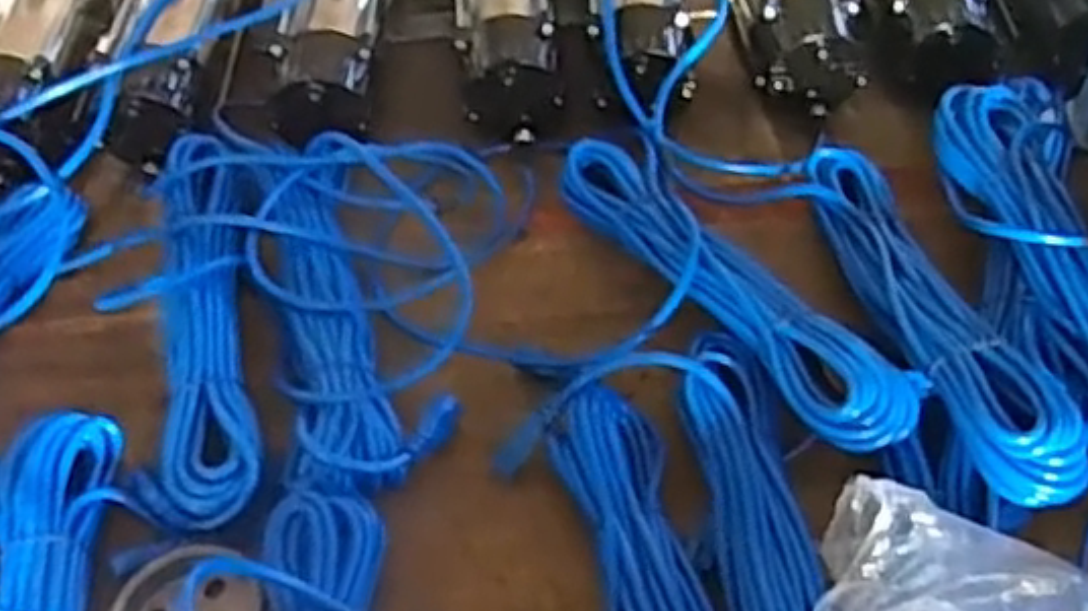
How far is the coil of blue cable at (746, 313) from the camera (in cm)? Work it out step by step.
Edge pixels: (562, 167), (912, 435)
Actual size ≈ 31.4 cm
Size in pixels = √((912 - 562)² + (435 - 167)²) = 441 px
Focal length ≈ 1230 px
Depth = focal length · actual size / size in pixels = 1230 · 31.4 / 441 = 87.6 cm
